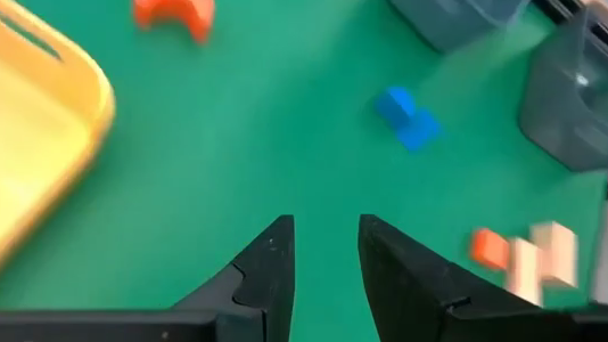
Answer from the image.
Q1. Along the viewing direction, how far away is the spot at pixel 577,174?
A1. 49.9 centimeters

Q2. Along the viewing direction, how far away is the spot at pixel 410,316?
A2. 7.0 centimeters

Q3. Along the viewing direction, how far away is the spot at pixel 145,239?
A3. 26.6 centimeters

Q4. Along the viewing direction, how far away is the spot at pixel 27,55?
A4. 23.0 centimeters

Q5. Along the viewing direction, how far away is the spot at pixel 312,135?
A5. 35.1 centimeters

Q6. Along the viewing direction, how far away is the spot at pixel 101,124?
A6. 21.2 centimeters

